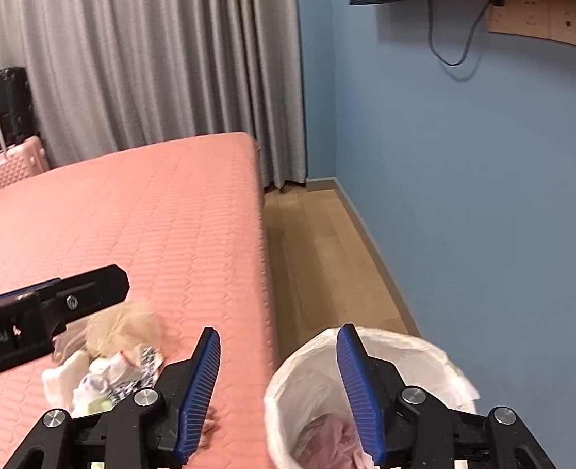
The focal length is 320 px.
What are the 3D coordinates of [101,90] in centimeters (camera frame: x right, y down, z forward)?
(-97.0, -78.6, 136.1)

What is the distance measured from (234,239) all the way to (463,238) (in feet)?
1.698

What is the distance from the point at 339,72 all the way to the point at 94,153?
1.384 m

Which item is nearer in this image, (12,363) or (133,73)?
(12,363)

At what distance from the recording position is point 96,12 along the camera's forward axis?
1.150 metres

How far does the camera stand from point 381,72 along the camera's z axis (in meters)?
0.965

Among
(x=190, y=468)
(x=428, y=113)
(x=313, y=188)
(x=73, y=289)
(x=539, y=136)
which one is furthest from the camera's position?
(x=313, y=188)

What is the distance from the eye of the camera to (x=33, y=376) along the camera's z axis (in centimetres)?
32.9

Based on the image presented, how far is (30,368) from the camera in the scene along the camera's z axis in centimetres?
34.1

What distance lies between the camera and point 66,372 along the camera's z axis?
0.958ft

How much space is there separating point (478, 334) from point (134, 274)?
2.426 feet

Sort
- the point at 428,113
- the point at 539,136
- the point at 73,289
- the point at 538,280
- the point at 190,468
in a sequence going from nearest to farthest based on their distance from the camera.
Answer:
1. the point at 73,289
2. the point at 190,468
3. the point at 539,136
4. the point at 538,280
5. the point at 428,113

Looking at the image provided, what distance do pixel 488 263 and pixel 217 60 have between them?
1428mm

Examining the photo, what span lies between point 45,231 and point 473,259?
109.5 cm

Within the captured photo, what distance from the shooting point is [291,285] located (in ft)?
3.985

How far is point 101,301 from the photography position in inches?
4.81

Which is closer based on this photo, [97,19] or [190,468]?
[190,468]

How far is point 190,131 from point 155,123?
198 millimetres

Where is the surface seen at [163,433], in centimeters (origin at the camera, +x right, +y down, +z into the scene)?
(-3.1, 4.9, 6.4)

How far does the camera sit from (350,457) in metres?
0.343

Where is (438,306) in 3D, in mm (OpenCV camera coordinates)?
(425, 194, 812)

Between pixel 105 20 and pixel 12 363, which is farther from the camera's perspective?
pixel 105 20

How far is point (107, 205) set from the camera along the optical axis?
0.782 m
